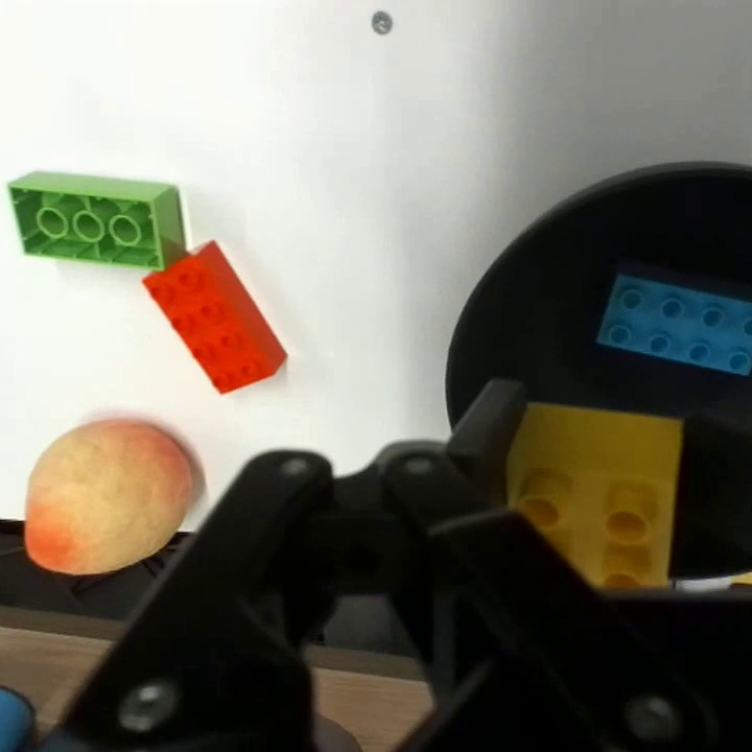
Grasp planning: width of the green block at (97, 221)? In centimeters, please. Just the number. 3.7
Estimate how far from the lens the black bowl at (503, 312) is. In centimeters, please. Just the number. 30.4
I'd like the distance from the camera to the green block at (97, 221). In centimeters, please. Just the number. 33.3
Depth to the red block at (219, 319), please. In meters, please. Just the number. 0.344
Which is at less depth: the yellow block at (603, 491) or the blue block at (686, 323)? yellow block
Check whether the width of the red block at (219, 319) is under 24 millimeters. No
